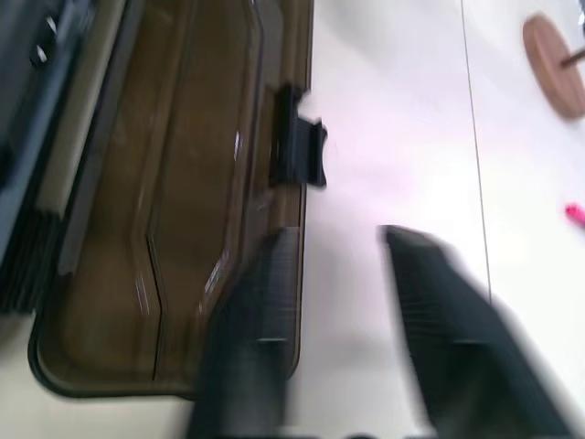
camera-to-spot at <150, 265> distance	11.6 cm.
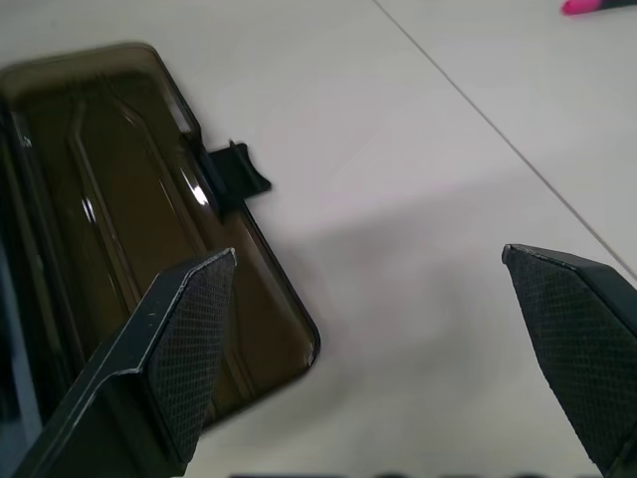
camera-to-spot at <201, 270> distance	8.1 cm.
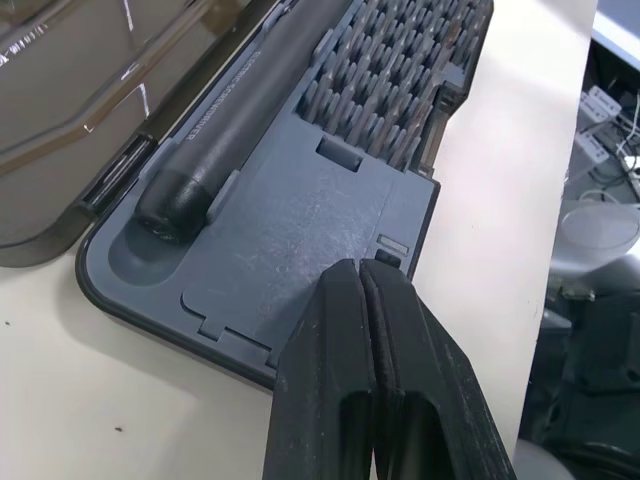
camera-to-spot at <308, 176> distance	11.4 cm.
